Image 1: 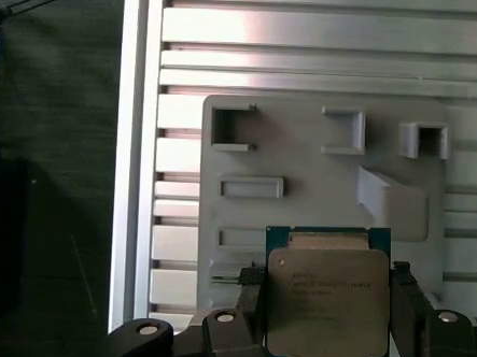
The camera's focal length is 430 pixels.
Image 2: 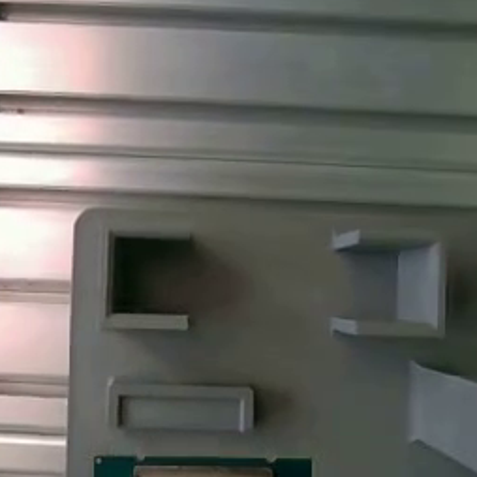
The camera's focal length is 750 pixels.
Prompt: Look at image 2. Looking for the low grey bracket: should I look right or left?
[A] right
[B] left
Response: B

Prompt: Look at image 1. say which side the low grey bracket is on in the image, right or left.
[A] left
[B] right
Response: B

